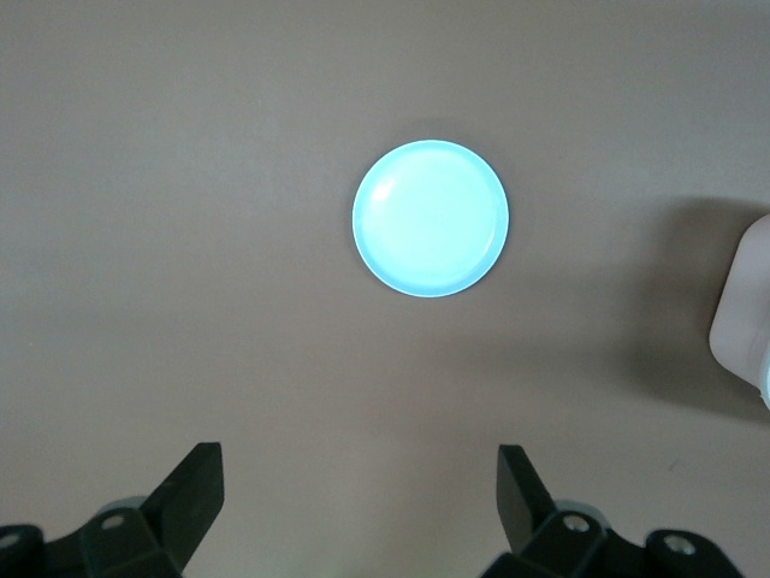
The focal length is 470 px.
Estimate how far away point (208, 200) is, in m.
0.59
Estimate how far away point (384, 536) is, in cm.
65.2
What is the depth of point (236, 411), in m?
0.64
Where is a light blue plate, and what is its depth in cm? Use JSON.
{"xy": [431, 205], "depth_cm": 56.5}
